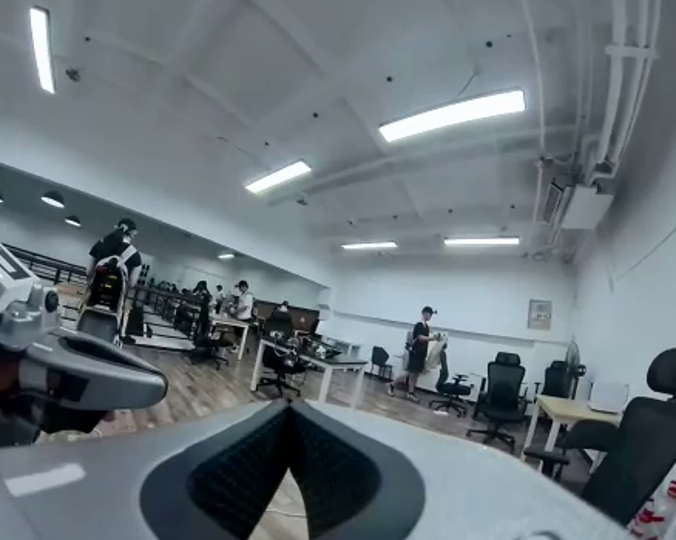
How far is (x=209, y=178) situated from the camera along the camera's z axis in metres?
3.78

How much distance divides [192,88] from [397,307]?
5797mm

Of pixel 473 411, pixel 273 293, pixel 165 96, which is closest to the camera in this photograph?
pixel 165 96

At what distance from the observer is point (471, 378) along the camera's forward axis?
430.0cm

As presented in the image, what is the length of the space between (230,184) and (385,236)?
341.3 centimetres

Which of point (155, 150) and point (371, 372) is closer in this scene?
point (155, 150)

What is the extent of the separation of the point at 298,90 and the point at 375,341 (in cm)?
538.0

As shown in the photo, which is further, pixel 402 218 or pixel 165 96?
pixel 402 218

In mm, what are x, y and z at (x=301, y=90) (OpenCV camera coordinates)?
(-347, -2183, 2437)

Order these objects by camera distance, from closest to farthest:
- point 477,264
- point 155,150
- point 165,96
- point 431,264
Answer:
point 165,96 → point 155,150 → point 477,264 → point 431,264

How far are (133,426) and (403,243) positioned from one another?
18.683 feet

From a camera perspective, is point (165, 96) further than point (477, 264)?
No

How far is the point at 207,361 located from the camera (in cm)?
331.1

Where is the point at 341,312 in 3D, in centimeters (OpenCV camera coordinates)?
(12.5, 118.8, 649.4)

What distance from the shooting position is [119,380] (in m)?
0.10

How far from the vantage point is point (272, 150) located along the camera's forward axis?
11.409 feet

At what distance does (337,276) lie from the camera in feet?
22.64

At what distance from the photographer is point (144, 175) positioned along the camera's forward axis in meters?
2.85

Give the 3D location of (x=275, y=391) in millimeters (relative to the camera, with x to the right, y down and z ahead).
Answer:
(-827, 1695, 2889)

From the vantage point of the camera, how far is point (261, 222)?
480.7 centimetres

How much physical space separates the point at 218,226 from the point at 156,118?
2.18m

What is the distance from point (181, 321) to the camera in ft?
14.81

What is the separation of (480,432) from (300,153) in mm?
4768
